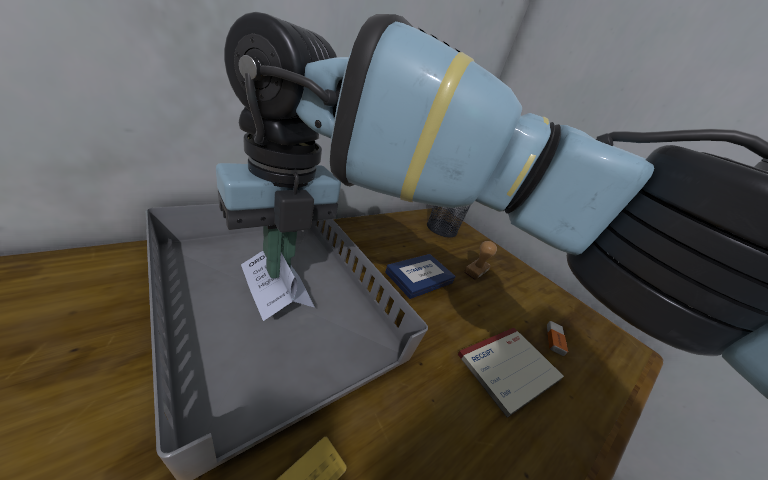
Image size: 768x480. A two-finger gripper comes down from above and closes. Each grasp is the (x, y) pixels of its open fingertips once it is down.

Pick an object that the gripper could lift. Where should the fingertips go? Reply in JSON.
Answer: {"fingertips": [[541, 332], [568, 345]]}

